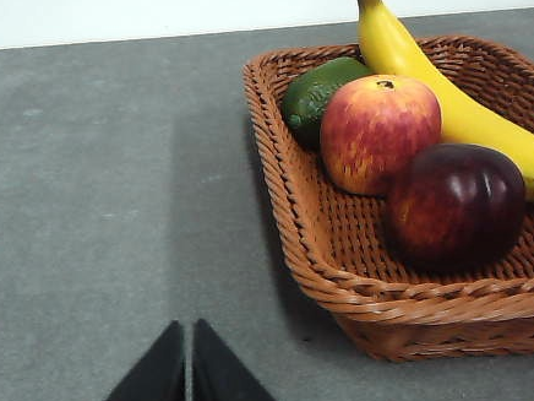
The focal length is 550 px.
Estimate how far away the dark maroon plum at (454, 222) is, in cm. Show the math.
True size ≈ 6.2 cm
Edge pixels: (454, 144), (454, 271)
Size in pixels = 271 − 144 = 127 px
Distance = focal length × true size / size in pixels = 550 × 6.2 / 127 = 26.9 cm
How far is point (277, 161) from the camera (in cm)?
30.0
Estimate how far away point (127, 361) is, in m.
0.268
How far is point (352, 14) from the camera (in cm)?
70.6
